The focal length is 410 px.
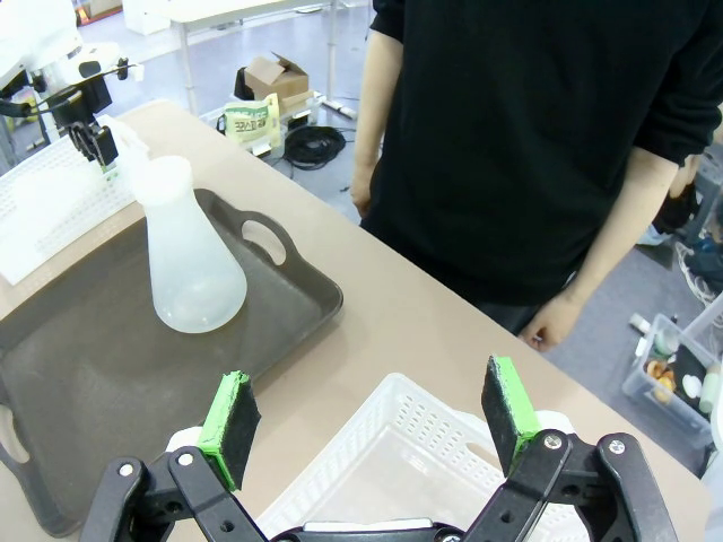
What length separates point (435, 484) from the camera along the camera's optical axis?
1.048ft

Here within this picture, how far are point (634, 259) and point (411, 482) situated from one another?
6.100ft

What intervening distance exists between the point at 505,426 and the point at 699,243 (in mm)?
2327

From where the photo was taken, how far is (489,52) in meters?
0.342

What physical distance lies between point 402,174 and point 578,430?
36.9 cm

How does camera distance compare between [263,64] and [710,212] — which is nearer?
[710,212]

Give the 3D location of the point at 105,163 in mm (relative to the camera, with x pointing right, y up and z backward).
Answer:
(-364, 169, -485)

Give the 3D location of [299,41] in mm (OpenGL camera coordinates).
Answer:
(-610, 2363, -3504)

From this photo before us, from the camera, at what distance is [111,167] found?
19.69 inches

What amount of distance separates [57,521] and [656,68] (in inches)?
27.66

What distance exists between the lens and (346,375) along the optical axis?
1.270 ft

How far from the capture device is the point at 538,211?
0.425 meters

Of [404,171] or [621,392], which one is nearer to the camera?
[404,171]

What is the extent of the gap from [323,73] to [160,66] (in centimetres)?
155.4

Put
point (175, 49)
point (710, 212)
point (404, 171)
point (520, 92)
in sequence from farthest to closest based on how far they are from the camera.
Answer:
point (175, 49) → point (710, 212) → point (404, 171) → point (520, 92)

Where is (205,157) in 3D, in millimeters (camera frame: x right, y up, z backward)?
(-255, 203, -611)

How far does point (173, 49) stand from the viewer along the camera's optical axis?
330.0cm

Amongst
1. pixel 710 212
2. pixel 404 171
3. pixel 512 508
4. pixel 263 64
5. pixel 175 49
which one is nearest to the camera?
pixel 512 508

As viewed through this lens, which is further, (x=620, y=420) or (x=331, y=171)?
(x=331, y=171)

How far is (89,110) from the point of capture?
438 mm

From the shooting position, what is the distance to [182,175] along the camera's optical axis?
29.4 cm

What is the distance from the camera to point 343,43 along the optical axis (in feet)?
11.261

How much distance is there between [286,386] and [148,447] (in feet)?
0.482
